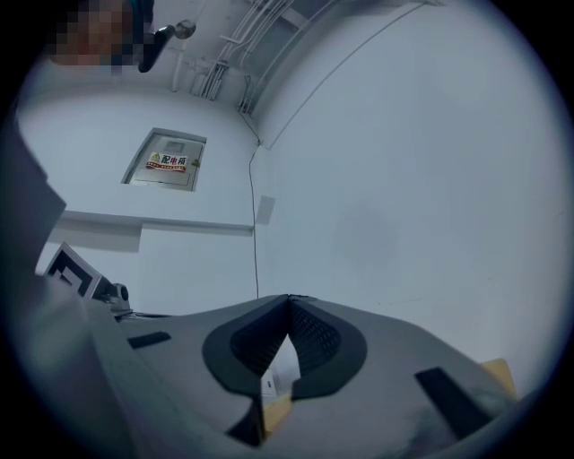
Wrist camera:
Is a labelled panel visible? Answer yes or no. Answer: yes
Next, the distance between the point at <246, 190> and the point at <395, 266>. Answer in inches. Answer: about 36.2 in
